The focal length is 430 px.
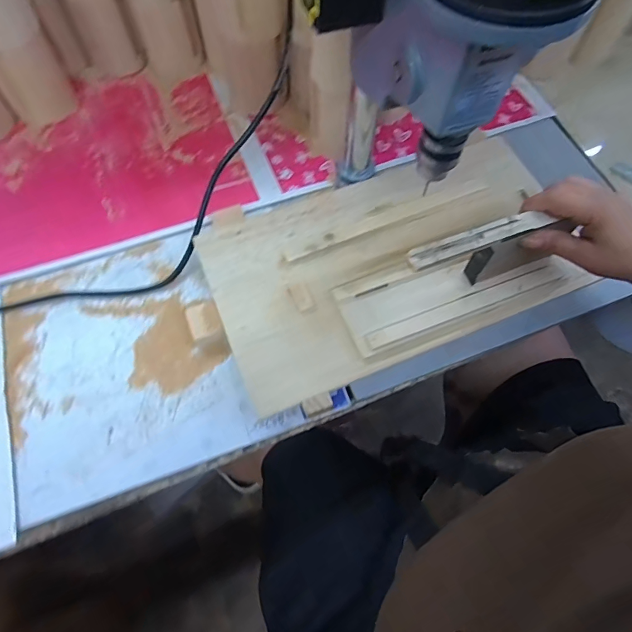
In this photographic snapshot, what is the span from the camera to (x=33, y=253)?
0.49m

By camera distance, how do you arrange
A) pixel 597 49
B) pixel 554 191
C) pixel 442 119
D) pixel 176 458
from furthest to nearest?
pixel 597 49 > pixel 176 458 > pixel 554 191 > pixel 442 119

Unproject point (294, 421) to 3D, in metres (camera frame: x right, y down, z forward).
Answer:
(-0.021, 0.101, 0.414)

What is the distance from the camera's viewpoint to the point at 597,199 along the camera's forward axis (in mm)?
351

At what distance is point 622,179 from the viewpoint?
0.53 metres

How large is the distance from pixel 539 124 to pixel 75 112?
2.036 feet

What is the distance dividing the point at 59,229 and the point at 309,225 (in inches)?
11.66

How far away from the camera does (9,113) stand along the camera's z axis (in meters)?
0.55

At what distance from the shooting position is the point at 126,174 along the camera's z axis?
0.54 m

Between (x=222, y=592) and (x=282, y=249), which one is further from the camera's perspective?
(x=222, y=592)

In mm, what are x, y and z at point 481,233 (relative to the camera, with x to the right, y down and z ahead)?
(140, -70, 365)

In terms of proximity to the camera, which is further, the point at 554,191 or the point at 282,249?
the point at 282,249

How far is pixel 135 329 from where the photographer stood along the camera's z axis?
453 millimetres

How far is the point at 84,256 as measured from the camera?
49.0 cm

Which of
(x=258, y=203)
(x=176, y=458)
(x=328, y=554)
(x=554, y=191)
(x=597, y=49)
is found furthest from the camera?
(x=597, y=49)

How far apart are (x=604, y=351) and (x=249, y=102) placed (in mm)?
1117

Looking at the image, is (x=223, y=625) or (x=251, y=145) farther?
(x=223, y=625)

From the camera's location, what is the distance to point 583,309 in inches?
18.02

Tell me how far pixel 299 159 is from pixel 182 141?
0.16 meters

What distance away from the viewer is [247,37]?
0.49 metres

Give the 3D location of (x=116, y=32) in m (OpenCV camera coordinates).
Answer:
(-0.260, -0.370, 0.560)

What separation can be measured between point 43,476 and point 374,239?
1.275 ft

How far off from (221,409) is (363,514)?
0.629 feet
